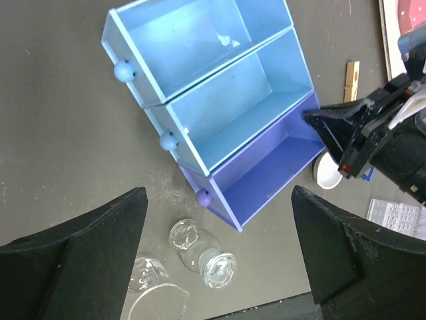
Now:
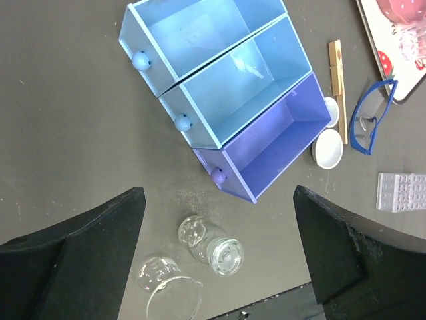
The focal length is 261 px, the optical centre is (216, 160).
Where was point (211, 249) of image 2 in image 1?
[204, 259]
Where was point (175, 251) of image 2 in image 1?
[163, 252]
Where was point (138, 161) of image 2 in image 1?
[139, 155]
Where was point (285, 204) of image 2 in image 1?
[279, 218]
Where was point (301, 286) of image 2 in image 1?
[280, 300]
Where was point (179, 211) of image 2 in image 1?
[173, 212]
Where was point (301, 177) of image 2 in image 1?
hidden
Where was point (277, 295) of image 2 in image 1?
[256, 307]
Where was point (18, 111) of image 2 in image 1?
[18, 84]
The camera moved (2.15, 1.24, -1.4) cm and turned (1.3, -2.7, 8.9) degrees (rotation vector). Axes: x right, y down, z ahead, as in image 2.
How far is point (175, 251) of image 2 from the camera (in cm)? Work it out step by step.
Match in image 1: (163, 252)
Lens distortion: small
With the camera's turn undone = (163, 252) rotated by (-1.3, 2.7, -8.9) degrees = (191, 264)
Shift in x = 191 - 175 = 16 px
Pixels from centre = 191 - 216 = -25 px
Depth = (focal length * move right - pixels from centre * move ahead) / shift = (261 * 2.15 - (-25) * (-1.4)) / 16 = (561.15 - 35) / 16 = 526.15 / 16 = 32.9 cm
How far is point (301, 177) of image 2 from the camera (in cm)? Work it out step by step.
Match in image 1: hidden, so can't triangulate
Estimated depth: about 42.8 cm
